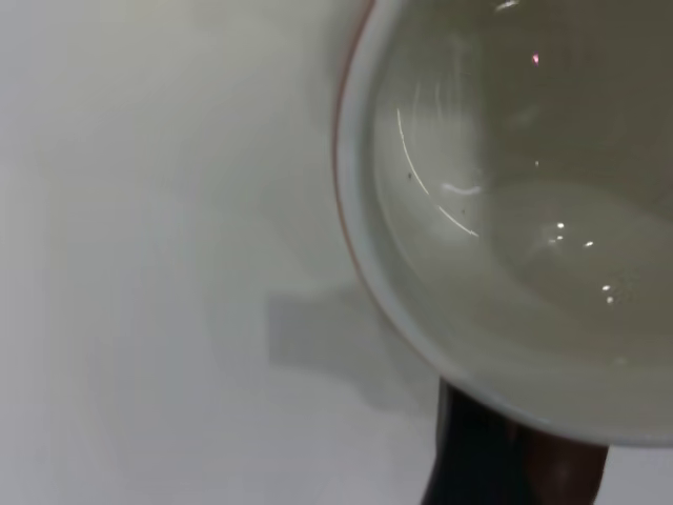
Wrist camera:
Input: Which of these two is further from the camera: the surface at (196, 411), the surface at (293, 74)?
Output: surface at (196, 411)
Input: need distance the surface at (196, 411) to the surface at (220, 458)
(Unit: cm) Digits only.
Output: 2.0
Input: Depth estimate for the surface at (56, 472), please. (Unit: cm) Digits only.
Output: 24.4
